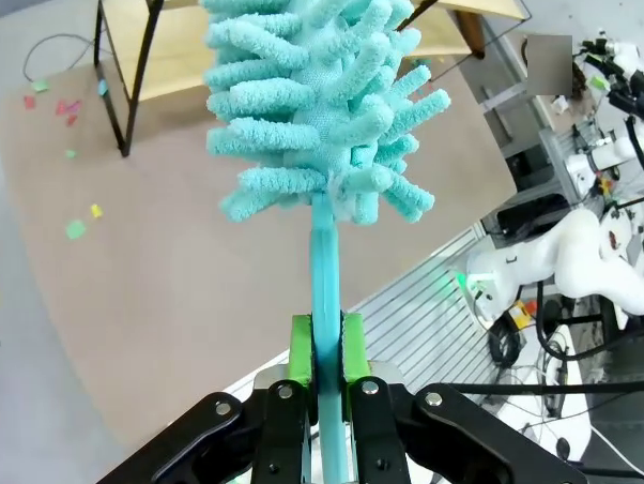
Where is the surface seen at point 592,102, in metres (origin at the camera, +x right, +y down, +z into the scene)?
(1.833, -0.958, 2.075)

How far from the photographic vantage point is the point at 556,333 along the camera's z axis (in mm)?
1135

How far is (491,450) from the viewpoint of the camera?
0.078m

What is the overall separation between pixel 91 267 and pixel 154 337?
0.461ft

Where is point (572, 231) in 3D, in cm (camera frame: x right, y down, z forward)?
(62.7, -2.7, 83.3)

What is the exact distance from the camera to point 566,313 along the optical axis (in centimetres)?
264.4

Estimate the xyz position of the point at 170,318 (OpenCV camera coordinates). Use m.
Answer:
(-0.227, 0.114, 0.546)

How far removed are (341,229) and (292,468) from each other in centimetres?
66.1

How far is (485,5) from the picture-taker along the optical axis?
0.592 meters

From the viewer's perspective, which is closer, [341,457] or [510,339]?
[341,457]

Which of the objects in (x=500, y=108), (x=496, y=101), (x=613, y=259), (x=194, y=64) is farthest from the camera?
(x=500, y=108)

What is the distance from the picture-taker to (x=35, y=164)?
1.564ft

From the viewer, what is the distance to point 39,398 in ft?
2.393

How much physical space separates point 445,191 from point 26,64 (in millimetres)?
1616

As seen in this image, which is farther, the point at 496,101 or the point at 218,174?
the point at 496,101

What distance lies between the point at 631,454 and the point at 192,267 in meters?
3.226

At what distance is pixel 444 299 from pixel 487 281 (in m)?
0.140

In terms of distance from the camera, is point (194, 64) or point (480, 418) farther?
point (194, 64)

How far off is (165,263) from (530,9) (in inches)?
144.85

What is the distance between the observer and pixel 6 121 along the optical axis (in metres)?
0.456

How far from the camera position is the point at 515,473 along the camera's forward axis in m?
0.070

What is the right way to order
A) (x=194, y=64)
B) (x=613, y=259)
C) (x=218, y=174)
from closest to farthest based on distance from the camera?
(x=194, y=64) → (x=218, y=174) → (x=613, y=259)

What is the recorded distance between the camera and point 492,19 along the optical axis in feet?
10.092
